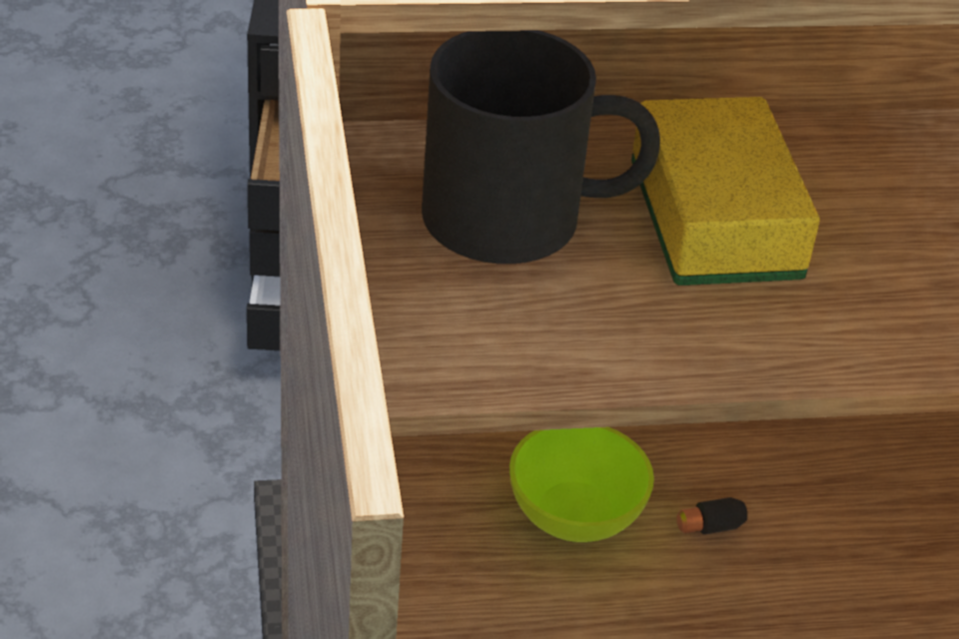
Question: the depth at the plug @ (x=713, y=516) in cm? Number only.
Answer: 109.3

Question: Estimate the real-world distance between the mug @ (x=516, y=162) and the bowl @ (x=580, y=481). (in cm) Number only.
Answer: 29.4

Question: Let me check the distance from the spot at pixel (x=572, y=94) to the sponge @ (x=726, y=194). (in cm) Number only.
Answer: 9.3

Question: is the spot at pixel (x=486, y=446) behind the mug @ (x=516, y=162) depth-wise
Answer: Yep.

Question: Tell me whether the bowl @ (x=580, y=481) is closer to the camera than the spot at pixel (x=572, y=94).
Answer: Nope.

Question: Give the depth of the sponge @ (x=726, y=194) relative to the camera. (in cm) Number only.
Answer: 92.5

